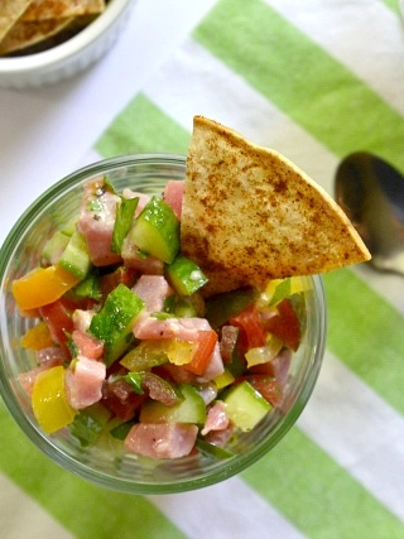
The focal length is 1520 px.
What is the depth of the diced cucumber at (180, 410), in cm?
49.8
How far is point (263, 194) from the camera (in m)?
0.499
